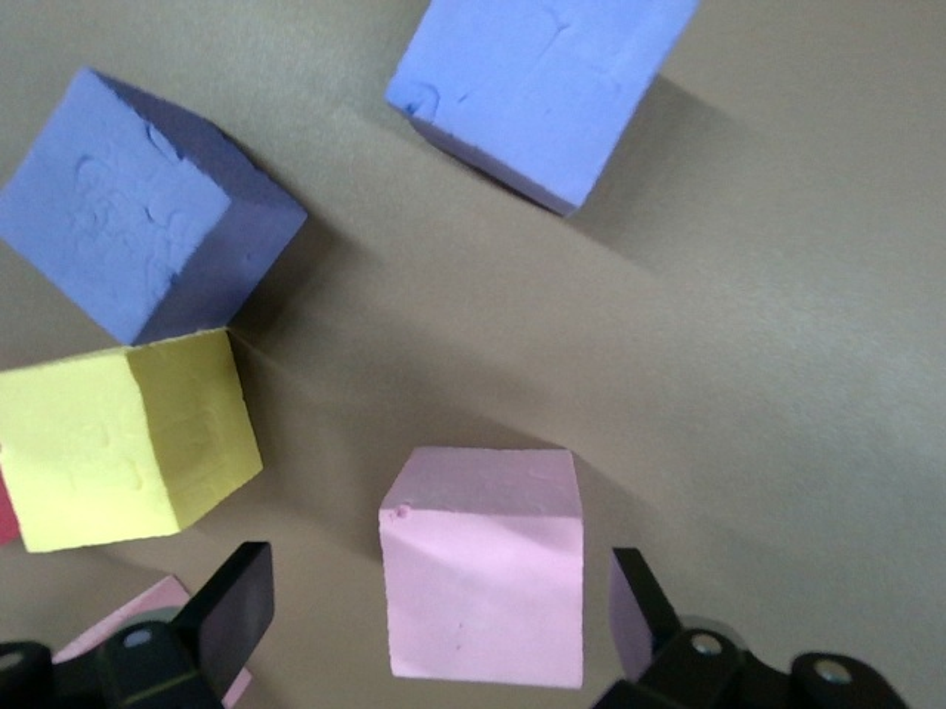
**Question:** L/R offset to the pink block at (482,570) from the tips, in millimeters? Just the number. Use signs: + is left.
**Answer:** -12

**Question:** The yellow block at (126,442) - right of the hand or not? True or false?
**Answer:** False.

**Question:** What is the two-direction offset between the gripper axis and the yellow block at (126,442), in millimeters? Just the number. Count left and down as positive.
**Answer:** [103, -34]

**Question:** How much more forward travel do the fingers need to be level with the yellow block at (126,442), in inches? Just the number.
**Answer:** 1

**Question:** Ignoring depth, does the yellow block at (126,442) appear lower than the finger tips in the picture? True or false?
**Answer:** False.

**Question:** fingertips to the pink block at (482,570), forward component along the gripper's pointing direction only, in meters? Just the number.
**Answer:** 0.01

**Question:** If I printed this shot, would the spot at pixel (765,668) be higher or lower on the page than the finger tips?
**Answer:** Lower.

